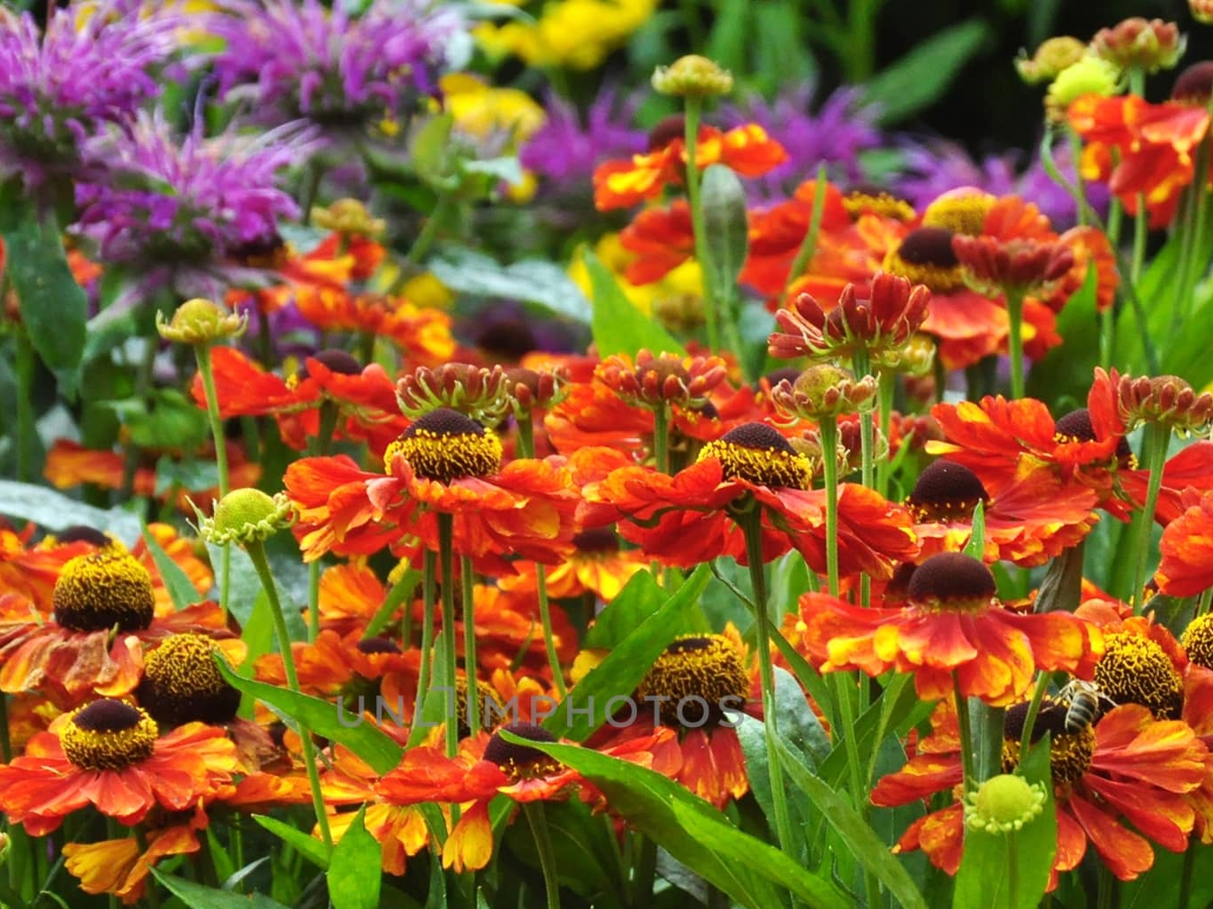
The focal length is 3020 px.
Give me the range from the camera to the spot at pixel (x=761, y=478). (in centimeters) Digits only.
55
Judging from the image, how far is the purple bee balm bloom at (x=190, y=200) from the green stem at (x=293, y=685), in centimeters? Digits only.
30
Estimate depth: the purple bee balm bloom at (x=190, y=200). (in centimeters) Digits only.
85
